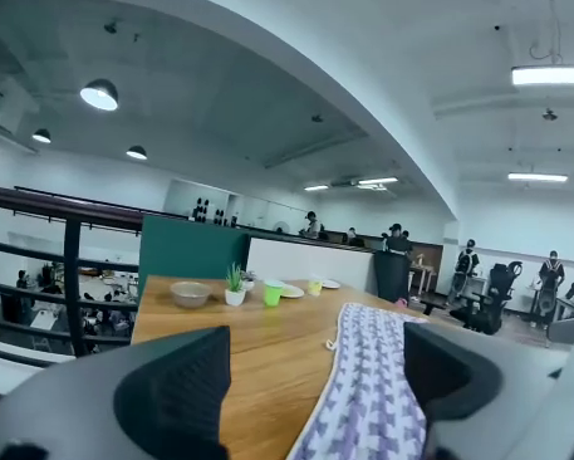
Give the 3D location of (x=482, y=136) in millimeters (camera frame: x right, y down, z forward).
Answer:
(3411, -1755, 2085)

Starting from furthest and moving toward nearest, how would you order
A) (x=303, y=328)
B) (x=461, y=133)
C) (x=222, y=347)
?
(x=461, y=133) → (x=303, y=328) → (x=222, y=347)

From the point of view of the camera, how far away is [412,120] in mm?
1912

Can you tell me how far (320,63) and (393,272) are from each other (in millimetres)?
1800

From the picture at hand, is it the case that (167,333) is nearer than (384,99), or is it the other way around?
(167,333)

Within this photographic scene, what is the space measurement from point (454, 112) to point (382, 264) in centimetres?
290.0

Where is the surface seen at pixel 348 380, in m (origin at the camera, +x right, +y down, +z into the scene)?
(0.106, 0.285, 0.284)

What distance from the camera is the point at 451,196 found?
313.7cm

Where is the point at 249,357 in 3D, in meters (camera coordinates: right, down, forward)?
(-0.084, 0.257, 0.342)

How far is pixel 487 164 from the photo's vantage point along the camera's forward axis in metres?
2.633

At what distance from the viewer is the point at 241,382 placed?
0.884ft

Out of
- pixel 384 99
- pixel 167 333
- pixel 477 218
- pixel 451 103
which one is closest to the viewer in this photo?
pixel 167 333

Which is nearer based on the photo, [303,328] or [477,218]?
[303,328]

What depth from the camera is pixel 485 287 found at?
2.489m

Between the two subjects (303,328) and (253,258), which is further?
(253,258)

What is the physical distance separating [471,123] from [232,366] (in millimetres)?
4103

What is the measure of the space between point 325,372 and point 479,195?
18.062ft

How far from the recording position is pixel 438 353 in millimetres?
42

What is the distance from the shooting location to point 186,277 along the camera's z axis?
2.570 ft

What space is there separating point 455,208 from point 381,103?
3634 millimetres

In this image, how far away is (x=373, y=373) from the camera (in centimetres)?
29.8

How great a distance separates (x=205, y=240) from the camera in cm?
84.0

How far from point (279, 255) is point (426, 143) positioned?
9.217 feet
